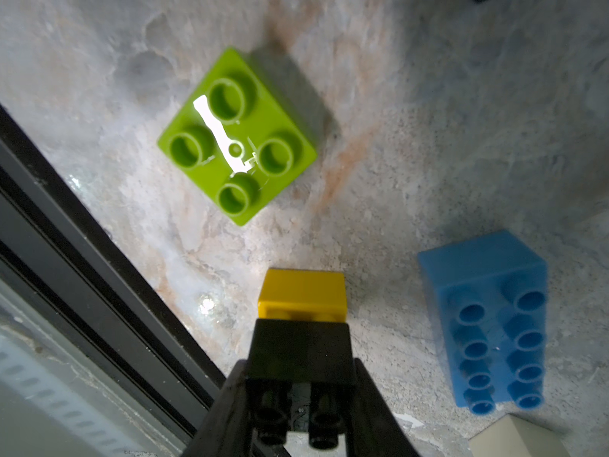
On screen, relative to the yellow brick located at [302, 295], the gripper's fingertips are lower.
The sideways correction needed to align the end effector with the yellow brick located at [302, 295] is 2 millimeters to the right.
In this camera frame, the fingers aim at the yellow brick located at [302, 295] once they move up.
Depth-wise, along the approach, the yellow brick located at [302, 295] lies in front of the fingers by 10 millimeters.
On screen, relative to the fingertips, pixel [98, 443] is lower.
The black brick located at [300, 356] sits 23 millimeters from the gripper's fingertips.
